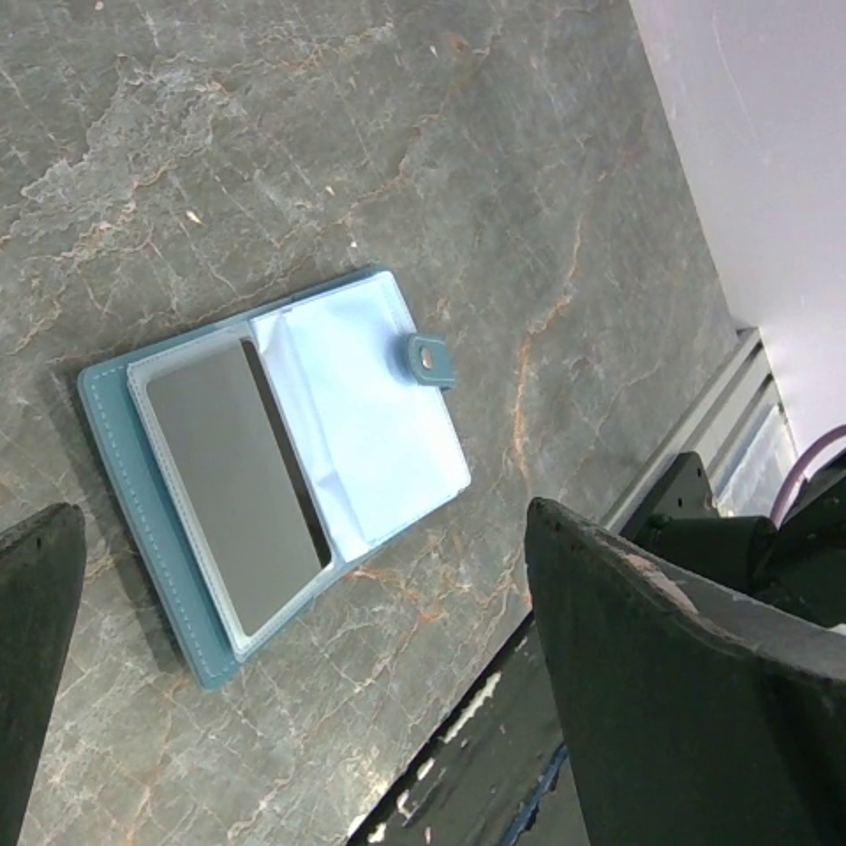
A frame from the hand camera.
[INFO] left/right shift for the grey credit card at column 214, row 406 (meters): left by 0.03
